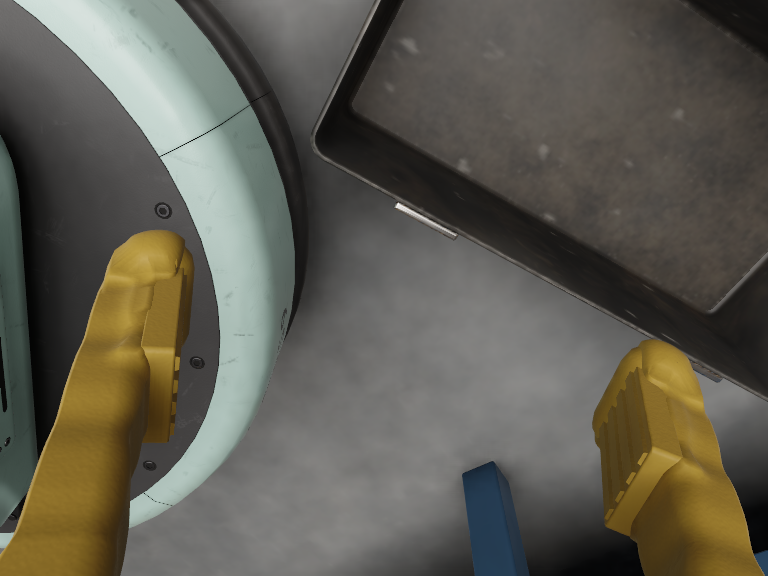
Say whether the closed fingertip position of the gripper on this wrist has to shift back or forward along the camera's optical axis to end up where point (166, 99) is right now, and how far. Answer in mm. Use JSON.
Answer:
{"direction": "forward", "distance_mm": 116}

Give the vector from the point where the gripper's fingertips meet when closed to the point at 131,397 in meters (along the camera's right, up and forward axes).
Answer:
(-0.044, -0.005, -0.050)

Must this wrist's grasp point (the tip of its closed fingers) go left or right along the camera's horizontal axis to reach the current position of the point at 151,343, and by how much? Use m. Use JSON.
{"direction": "left", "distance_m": 0.044}

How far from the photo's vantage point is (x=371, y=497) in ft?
2.087

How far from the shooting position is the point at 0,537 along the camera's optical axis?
0.386 metres

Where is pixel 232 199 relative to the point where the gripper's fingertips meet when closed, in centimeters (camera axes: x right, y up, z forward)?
(-8.0, 5.5, 13.9)

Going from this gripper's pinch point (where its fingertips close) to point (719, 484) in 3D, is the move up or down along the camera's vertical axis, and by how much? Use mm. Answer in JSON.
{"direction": "down", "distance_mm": 23}

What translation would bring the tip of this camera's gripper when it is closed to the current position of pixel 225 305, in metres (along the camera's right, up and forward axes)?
(-0.090, 0.002, 0.161)

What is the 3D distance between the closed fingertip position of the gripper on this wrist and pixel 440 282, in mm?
377

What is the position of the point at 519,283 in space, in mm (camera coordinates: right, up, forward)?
(123, 4, 507)

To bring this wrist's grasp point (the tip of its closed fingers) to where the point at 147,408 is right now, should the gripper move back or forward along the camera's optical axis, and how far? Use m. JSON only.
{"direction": "back", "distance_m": 0.039}

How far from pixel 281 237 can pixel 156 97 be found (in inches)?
4.05

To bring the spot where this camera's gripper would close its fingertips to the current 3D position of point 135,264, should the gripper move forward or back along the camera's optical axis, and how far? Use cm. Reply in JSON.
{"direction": "back", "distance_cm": 2.4}

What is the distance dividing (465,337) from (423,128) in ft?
0.664

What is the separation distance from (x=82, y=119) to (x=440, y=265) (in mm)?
316

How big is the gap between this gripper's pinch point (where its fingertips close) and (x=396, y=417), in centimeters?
46.4

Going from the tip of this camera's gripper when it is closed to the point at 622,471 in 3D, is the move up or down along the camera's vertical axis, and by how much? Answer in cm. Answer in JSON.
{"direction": "down", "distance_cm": 2.5}

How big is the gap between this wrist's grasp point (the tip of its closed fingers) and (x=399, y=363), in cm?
42.0

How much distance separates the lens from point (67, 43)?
0.239 m

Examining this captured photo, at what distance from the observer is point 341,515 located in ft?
2.132
